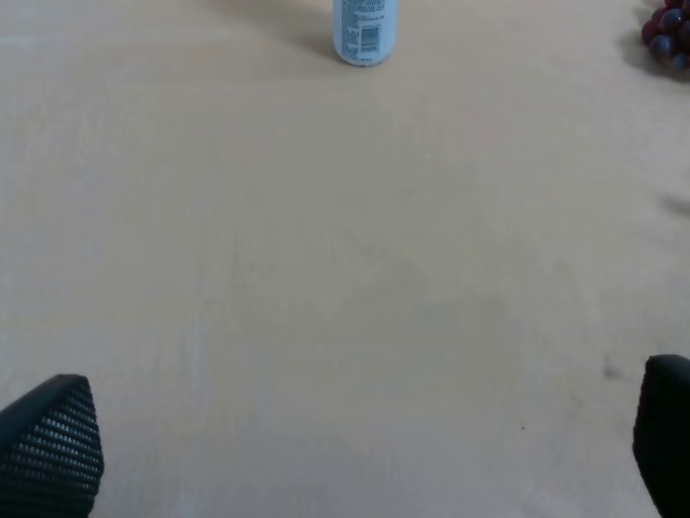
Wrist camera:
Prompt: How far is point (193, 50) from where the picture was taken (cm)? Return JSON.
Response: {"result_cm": 51.9}

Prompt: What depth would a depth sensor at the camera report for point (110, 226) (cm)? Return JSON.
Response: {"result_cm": 42.9}

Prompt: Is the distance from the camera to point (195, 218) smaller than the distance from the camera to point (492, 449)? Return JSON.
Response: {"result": false}

